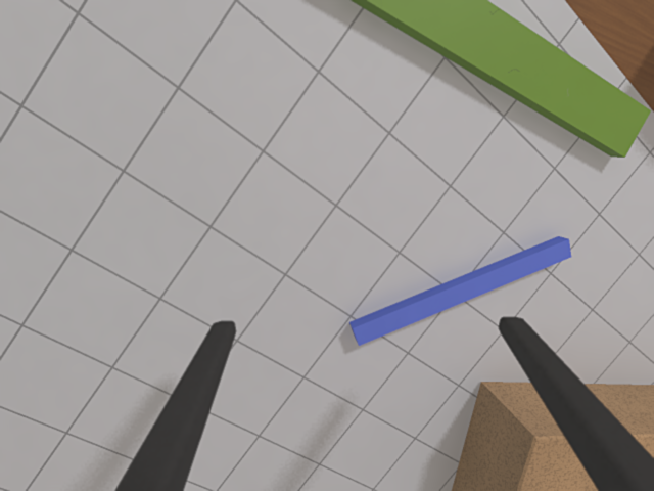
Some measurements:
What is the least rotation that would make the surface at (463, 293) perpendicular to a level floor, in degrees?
90
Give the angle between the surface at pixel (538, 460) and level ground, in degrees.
0
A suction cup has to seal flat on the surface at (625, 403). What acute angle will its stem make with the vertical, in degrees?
90
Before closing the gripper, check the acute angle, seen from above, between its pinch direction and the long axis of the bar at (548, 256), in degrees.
18
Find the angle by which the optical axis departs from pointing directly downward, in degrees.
18
